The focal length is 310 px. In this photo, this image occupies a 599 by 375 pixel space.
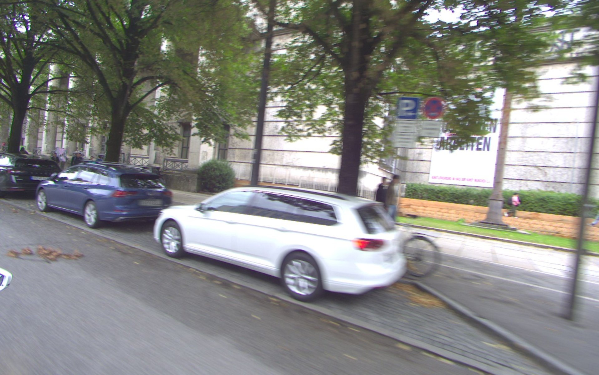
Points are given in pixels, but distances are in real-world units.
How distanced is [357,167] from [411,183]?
19220 mm

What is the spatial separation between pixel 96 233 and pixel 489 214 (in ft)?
57.6

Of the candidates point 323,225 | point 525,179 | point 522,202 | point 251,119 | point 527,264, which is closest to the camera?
point 323,225

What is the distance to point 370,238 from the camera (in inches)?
153

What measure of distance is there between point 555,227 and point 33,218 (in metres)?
22.8

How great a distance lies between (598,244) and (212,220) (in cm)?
1804

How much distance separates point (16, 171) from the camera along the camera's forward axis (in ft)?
32.9

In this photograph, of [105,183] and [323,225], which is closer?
[323,225]

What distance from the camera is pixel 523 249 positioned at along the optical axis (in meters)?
10.4

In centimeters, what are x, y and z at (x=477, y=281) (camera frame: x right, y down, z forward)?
(327, 152, 571)

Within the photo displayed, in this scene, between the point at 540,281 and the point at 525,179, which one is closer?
the point at 540,281

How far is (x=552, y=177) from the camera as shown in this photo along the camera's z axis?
23533mm

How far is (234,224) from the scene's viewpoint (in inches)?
189

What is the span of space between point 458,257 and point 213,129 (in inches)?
417

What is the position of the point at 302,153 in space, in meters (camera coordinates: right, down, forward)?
(0.13, -3.02, 22.73)

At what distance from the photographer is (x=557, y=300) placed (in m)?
5.05

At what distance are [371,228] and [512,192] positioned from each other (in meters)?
21.4

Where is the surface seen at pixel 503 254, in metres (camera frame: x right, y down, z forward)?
(5.90, 1.64, 8.99)

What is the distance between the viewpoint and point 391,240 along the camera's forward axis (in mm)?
4161

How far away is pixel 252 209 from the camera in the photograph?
4.80m

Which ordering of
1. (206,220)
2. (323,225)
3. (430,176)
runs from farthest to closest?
(430,176) → (206,220) → (323,225)

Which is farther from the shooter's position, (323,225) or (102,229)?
(102,229)

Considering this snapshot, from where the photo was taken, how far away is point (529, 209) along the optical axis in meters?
19.6
